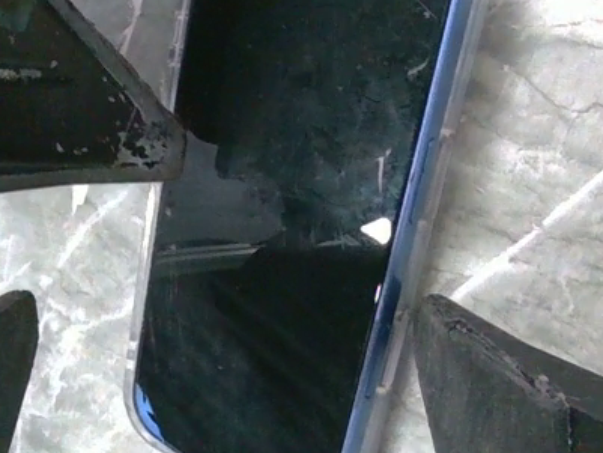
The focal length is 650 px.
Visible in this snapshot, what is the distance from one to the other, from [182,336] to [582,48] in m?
0.118

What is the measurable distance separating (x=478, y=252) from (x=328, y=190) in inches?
1.43

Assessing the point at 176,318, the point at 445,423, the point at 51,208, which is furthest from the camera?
the point at 51,208

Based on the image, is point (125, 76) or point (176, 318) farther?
point (176, 318)

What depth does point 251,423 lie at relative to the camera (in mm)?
166

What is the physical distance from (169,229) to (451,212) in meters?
0.074

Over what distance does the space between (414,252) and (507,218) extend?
0.021 m

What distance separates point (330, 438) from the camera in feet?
0.510

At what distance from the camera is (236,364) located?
0.167 m

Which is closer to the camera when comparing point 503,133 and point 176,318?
point 503,133

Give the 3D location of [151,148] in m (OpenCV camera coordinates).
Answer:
(-0.036, -0.018, 0.152)

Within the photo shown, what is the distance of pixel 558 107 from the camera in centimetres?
13.9

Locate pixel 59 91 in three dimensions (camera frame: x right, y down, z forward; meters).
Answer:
(-0.052, -0.029, 0.136)

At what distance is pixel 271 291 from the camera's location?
159 mm

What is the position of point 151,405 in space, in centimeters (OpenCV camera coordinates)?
(-4.3, 5.1, 18.3)

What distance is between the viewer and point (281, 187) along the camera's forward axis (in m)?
0.155

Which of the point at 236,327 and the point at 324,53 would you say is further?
the point at 236,327

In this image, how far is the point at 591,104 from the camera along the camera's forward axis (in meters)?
0.136

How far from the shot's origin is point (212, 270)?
169 mm

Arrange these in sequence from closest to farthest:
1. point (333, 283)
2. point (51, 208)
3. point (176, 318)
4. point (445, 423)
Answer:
point (445, 423)
point (333, 283)
point (176, 318)
point (51, 208)

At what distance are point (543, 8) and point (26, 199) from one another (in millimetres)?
167

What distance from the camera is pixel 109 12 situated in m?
0.190
